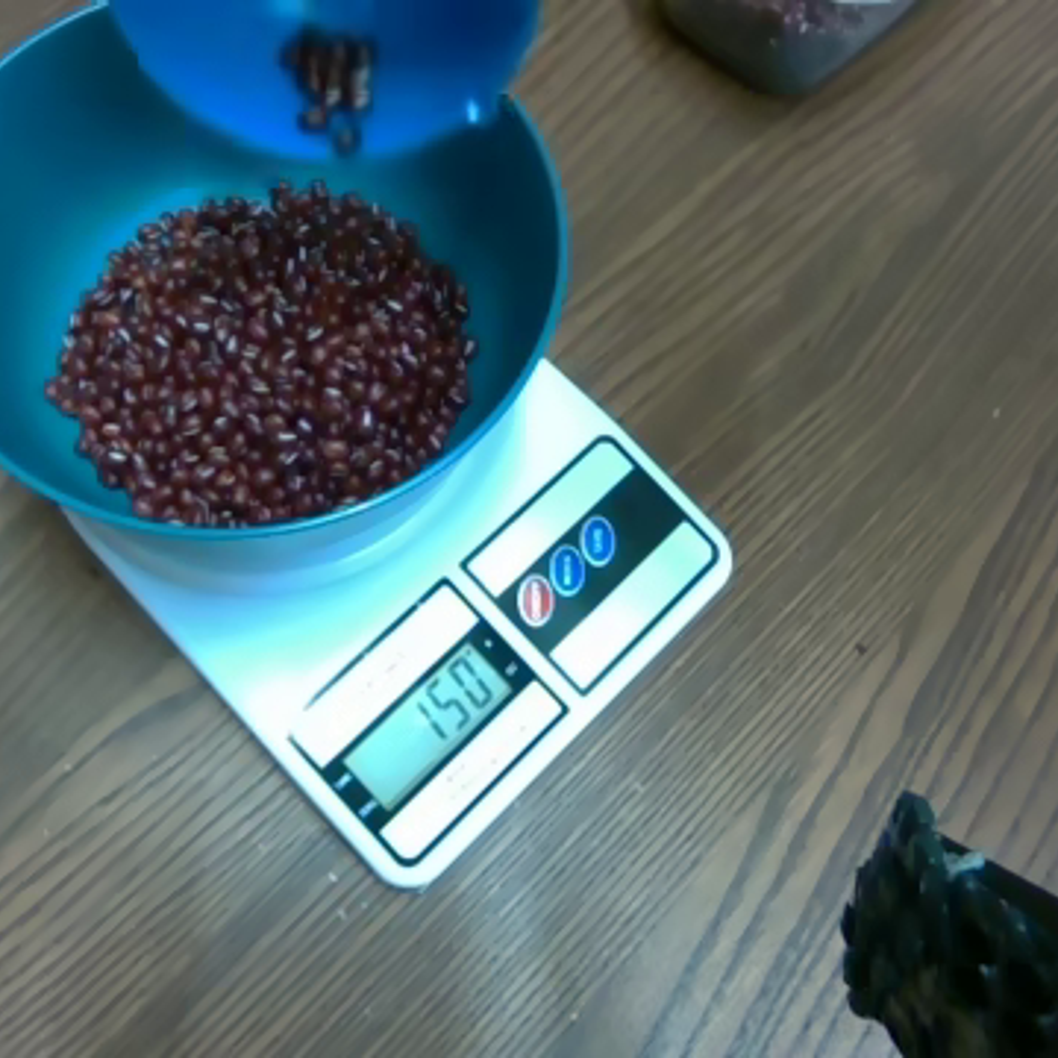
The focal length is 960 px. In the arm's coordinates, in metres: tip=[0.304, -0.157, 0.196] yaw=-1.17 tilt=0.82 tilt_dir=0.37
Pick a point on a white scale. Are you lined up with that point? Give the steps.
White scale: at (424, 650)
Going straight down, the gripper lands at: (395, 888)
Error right in the image ≈ 0.007 m
Error up in the image ≈ 0.069 m
Image right, in the arm's axes = (cos(yaw), sin(yaw)) = (cos(-1.17), sin(-1.17)) = (0.390, -0.921)
Image up, in the arm's axes = (-sin(yaw), cos(yaw)) = (0.921, 0.390)
Move = error right × image right + error up × image up = 0.007 × (0.390, -0.921) + 0.069 × (0.921, 0.390) = (0.066, 0.020) m
New position = tip + move = (0.304, -0.157) + (0.066, 0.020) = (0.370, -0.137) m
Distance to move = √(0.066² + 0.020²) = 0.069 m
Lined up (within 0.02 m)? 0.069 ≥ 0.02, so no
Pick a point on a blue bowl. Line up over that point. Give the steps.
Blue bowl: at (72, 151)
Going straight down, the gripper lands at: (395, 888)
Error right in the image ≈ -0.100 m
Error up in the image ≈ 0.201 m
Image right, in the arm's axes = (cos(yaw), sin(yaw)) = (cos(-1.17), sin(-1.17)) = (0.390, -0.921)
Image up, in the arm's axes = (-sin(yaw), cos(yaw)) = (0.921, 0.390)
Move = error right × image right + error up × image up = -0.100 × (0.390, -0.921) + 0.201 × (0.921, 0.390) = (0.146, 0.170) m
New position = tip + move = (0.304, -0.157) + (0.146, 0.170) = (0.450, 0.013) m
Distance to move = √(0.146² + 0.170²) = 0.224 m
Lined up before moving (within 0.02 m)? 0.224 ≥ 0.02, so no
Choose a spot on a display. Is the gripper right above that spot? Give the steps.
Display: at (436, 718)
Going straight down, the gripper lands at: (395, 888)
Error right in the image ≈ 0.012 m
Error up in the image ≈ 0.048 m
Image right, in the arm's axes = (cos(yaw), sin(yaw)) = (cos(-1.17), sin(-1.17)) = (0.390, -0.921)
Image up, in the arm's axes = (-sin(yaw), cos(yaw)) = (0.921, 0.390)
Move = error right × image right + error up × image up = 0.012 × (0.390, -0.921) + 0.048 × (0.921, 0.390) = (0.049, 0.008) m
New position = tip + move = (0.304, -0.157) + (0.049, 0.008) = (0.353, -0.149) m
Distance to move = √(0.049² + 0.008²) = 0.050 m
Lined up (within 0.02 m)? 0.050 ≥ 0.02, so no
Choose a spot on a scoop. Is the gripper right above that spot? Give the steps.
Scoop: at (207, 42)
Going straight down, the gripper lands at: (395, 888)
Error right in the image ≈ -0.050 m
Error up in the image ≈ 0.183 m
Image right, in the arm's axes = (cos(yaw), sin(yaw)) = (cos(-1.17), sin(-1.17)) = (0.390, -0.921)
Image up, in the arm's axes = (-sin(yaw), cos(yaw)) = (0.921, 0.390)
Move = error right × image right + error up × image up = -0.050 × (0.390, -0.921) + 0.183 × (0.921, 0.390) = (0.149, 0.117) m
New position = tip + move = (0.304, -0.157) + (0.149, 0.117) = (0.453, -0.040) m
Distance to move = √(0.149² + 0.117²) = 0.189 m
Lined up (within 0.02 m)? 0.189 ≥ 0.02, so no
